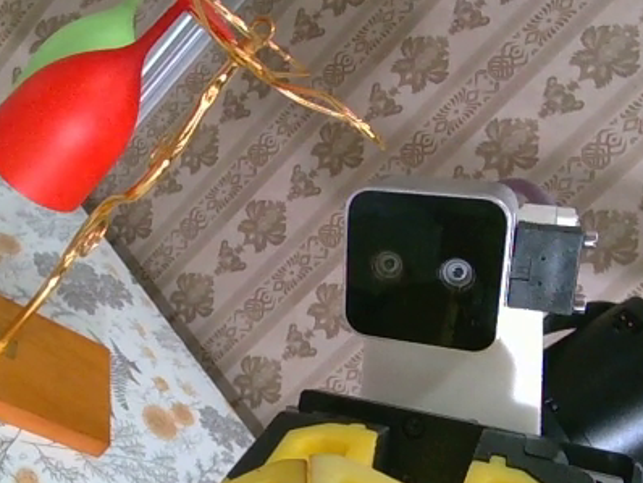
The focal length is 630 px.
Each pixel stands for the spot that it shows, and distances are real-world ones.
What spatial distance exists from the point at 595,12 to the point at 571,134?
133 millimetres

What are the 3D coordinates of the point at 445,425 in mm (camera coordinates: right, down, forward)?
(32, 48, 164)

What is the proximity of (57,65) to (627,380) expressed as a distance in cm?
37.1

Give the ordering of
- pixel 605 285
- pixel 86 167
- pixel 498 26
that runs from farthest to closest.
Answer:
pixel 498 26 > pixel 605 285 > pixel 86 167

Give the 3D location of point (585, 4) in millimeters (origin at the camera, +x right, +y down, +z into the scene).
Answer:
(283, -254, 688)

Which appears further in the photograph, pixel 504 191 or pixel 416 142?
pixel 416 142

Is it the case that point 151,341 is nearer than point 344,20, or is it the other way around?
point 151,341

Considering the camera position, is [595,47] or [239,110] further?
[239,110]

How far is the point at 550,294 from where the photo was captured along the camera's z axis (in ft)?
0.516

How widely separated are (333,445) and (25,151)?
334mm

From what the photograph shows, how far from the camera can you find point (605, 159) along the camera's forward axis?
26.47 inches

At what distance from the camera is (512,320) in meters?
0.162

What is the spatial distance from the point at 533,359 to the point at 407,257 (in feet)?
0.136

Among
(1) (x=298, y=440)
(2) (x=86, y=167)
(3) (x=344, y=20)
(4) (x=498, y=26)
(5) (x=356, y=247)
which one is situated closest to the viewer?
(1) (x=298, y=440)

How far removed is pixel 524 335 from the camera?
0.162 meters

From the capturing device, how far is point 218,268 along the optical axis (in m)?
0.811

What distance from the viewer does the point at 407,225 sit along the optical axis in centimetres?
16.5

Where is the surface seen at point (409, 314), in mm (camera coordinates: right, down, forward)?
(24, 20, 170)

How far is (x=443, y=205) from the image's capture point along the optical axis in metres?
0.160

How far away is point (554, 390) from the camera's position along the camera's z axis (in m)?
0.231

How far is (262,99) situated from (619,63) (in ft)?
1.345

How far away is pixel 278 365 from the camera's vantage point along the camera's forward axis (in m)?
0.775

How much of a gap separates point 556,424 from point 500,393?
2.75 inches
